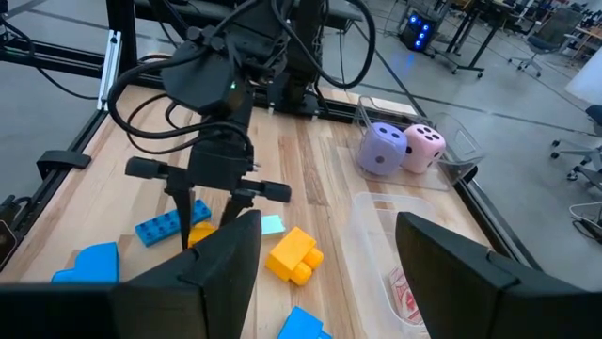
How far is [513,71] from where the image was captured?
5.405 meters

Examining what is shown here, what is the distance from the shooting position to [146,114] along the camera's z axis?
585 mm

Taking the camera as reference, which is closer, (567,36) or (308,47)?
(308,47)

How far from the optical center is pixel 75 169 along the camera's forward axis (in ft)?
1.462

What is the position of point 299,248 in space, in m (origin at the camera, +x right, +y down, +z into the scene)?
(-0.001, 0.105, 0.415)

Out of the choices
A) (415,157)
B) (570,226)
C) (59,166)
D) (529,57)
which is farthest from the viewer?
(529,57)

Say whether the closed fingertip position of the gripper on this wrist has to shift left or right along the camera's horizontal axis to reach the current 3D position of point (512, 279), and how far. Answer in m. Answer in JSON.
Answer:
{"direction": "right", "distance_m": 0.032}

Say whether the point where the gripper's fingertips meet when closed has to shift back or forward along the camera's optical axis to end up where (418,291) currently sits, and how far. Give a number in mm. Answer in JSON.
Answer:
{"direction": "back", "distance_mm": 19}

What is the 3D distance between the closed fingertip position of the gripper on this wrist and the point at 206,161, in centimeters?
22.3

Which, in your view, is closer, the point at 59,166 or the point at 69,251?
the point at 69,251

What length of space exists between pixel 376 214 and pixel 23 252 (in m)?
0.498

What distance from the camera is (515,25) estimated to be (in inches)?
211.85

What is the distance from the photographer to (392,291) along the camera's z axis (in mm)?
437

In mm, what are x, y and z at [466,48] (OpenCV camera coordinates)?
(2848, -2107, 5217)

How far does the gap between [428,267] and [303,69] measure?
622 millimetres

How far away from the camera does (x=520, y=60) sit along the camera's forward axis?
5.689 meters

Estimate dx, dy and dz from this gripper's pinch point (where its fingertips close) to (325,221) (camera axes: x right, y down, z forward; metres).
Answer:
(0.031, 0.065, 0.397)

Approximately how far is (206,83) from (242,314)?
0.773ft

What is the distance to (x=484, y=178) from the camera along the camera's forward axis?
2.567 m

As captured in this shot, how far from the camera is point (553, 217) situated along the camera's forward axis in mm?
2400

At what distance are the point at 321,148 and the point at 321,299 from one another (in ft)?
1.112

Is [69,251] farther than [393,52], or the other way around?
[393,52]

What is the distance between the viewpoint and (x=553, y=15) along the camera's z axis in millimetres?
4830

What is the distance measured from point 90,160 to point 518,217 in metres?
2.675

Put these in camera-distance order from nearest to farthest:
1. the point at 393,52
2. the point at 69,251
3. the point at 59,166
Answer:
the point at 69,251 → the point at 59,166 → the point at 393,52

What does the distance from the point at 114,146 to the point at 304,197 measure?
32.7 cm

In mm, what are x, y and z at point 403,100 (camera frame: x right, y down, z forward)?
(1126, -777, 3352)
